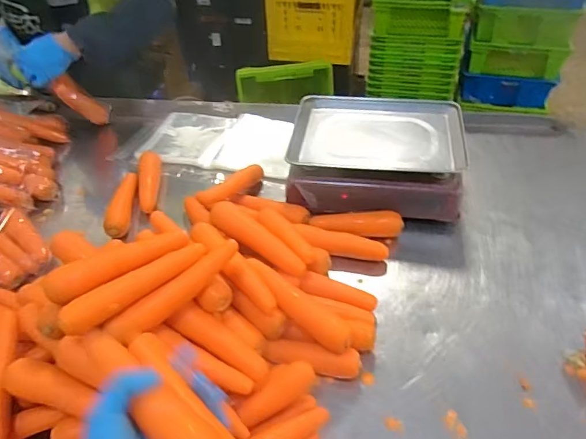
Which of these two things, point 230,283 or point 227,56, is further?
point 227,56

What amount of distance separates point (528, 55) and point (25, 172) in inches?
74.22

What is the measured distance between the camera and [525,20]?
1750 millimetres

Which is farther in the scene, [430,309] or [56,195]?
[56,195]

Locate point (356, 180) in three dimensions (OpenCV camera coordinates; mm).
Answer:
(119, -73, 828)

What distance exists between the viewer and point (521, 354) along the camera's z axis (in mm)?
636

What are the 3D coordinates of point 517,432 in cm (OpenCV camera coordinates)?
(28.6, 27.2, 56.1)

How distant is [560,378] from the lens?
60.9cm

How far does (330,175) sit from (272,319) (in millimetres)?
320

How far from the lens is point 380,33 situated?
75.73 inches

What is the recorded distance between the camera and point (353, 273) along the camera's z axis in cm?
74.4

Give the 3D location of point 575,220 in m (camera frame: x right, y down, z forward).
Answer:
(0.522, 0.002, 0.814)

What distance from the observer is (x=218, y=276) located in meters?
0.586

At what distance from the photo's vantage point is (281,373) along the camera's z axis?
1.827 ft

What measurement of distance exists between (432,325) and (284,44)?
5.451 feet

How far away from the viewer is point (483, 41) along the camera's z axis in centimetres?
186.9

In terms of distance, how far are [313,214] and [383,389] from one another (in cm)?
34.5

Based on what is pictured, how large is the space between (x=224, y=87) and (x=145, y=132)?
44.92 inches

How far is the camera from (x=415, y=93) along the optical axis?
2.022 metres

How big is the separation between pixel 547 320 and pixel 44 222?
0.917 m

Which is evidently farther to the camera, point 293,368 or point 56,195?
point 56,195

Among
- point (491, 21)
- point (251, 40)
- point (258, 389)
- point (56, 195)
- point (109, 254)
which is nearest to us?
point (258, 389)

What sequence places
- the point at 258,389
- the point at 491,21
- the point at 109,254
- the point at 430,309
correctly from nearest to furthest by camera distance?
the point at 258,389, the point at 109,254, the point at 430,309, the point at 491,21
